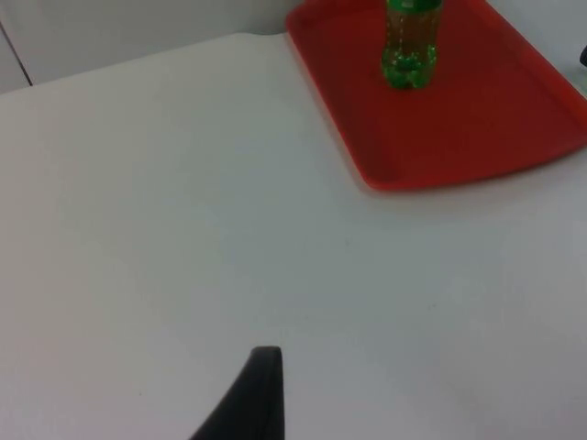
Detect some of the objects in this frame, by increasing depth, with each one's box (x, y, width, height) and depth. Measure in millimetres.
green plastic bottle: [382, 0, 60, 89]; 612 mm
red tray: [286, 0, 301, 190]; 616 mm

